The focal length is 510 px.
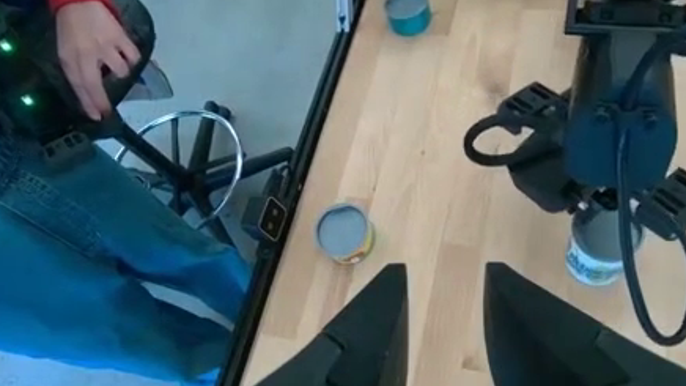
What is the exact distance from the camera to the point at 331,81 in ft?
2.371

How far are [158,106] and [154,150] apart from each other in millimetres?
454

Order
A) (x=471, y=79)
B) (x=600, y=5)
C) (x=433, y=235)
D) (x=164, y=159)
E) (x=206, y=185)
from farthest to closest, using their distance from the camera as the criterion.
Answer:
(x=206, y=185), (x=164, y=159), (x=471, y=79), (x=433, y=235), (x=600, y=5)

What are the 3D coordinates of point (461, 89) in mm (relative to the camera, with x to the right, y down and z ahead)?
(157, -136, 651)

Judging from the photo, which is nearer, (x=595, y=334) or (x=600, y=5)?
(x=595, y=334)

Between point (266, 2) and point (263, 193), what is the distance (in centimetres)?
168.9

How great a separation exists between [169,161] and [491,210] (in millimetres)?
1192

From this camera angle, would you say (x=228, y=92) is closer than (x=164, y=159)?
No

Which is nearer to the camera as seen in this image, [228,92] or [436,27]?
[436,27]

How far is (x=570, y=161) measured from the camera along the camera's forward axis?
0.935 ft

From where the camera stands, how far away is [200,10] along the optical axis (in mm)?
2219

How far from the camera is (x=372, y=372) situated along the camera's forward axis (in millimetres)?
61

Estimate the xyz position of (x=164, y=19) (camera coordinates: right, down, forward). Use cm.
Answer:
(-75.6, -74.2, 226.4)

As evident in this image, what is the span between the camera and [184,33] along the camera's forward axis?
217.4 cm

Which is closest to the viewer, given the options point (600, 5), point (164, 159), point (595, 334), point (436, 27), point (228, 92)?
point (595, 334)

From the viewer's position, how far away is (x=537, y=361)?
75mm

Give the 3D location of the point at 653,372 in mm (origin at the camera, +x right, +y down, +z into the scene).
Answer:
(38, 22, 57)

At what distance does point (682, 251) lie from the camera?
477 mm

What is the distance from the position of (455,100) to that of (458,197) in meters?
0.141

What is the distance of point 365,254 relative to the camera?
0.588 metres

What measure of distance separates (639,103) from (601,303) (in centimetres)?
29.8

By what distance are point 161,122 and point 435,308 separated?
1.386m

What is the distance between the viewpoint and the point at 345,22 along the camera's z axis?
0.755 meters
